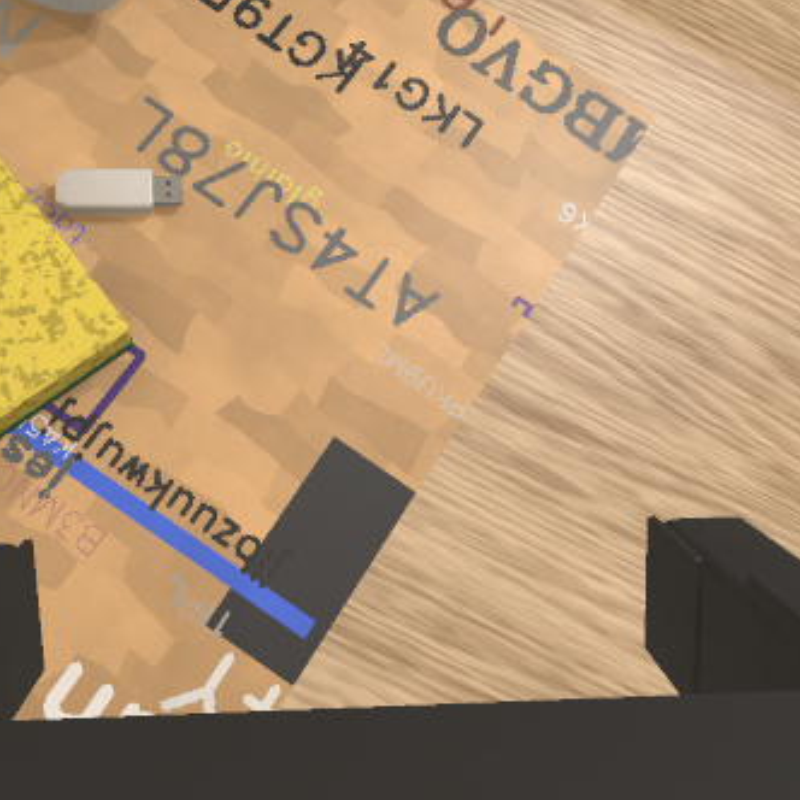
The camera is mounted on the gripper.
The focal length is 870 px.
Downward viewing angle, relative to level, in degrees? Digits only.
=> 73
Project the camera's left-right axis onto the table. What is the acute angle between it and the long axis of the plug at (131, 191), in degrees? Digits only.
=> 5
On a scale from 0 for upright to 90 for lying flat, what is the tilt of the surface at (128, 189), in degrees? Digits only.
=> 90
